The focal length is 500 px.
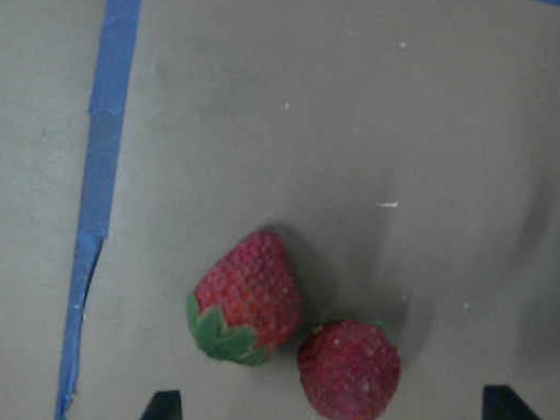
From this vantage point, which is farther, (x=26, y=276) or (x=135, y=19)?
(x=26, y=276)

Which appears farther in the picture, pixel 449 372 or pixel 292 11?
pixel 449 372

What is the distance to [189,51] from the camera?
0.480 feet

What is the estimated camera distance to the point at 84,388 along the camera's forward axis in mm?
177

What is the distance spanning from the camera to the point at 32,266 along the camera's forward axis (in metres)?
0.166

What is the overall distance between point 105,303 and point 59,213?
0.033 metres

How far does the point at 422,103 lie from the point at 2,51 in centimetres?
12.4

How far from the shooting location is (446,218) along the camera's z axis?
0.503 ft

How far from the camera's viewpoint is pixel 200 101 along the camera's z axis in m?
0.150

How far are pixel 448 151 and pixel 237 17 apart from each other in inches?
2.86

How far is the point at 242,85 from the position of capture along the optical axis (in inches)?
5.82

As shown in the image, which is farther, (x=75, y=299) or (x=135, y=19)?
(x=75, y=299)

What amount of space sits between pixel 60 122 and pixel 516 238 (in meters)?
0.144

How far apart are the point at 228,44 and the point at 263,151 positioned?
3.2 centimetres

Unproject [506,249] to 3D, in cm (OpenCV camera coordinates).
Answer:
(7.1, 1.2, 15.4)

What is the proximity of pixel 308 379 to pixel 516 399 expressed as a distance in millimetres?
57

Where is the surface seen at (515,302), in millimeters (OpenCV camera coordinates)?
(76, 30, 158)

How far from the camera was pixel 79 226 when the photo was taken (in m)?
0.162

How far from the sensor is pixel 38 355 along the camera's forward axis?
0.572 ft

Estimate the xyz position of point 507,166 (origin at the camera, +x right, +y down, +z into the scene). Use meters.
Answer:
(0.068, -0.013, 0.148)

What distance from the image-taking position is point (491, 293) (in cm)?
15.8
